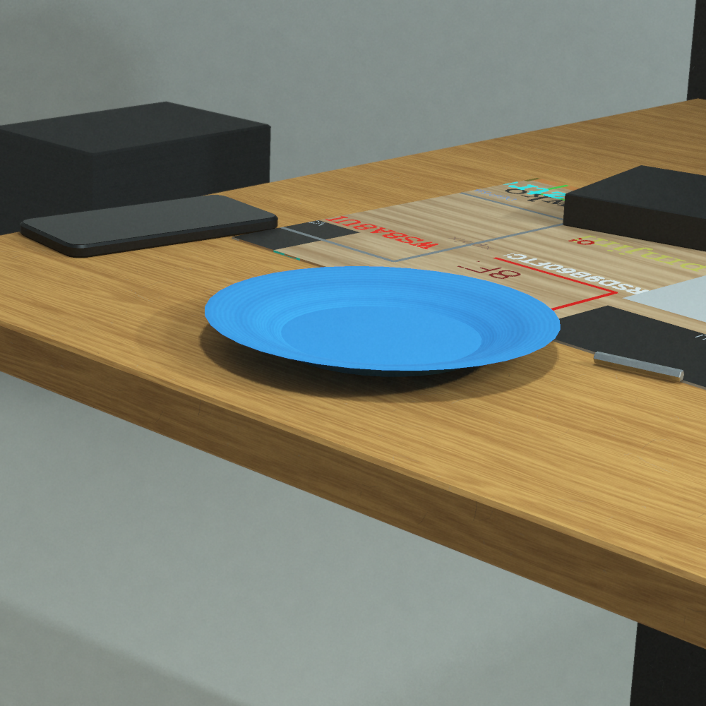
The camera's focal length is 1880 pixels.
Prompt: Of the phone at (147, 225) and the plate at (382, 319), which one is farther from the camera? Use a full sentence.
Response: Of the plate at (382, 319) and the phone at (147, 225), the one sitting further away is the phone.

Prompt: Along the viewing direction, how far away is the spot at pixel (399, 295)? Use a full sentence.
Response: From where the picture was taken, the spot at pixel (399, 295) is about 103.2 centimeters away.

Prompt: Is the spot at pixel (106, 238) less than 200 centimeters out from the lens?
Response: yes

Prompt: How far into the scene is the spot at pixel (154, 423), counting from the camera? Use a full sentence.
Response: Looking through the camera, the spot at pixel (154, 423) is about 92.0 centimeters away.

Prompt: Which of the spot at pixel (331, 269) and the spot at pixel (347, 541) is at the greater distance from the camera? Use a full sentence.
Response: Between the spot at pixel (331, 269) and the spot at pixel (347, 541), the greater distance from the camera belongs to the spot at pixel (347, 541).

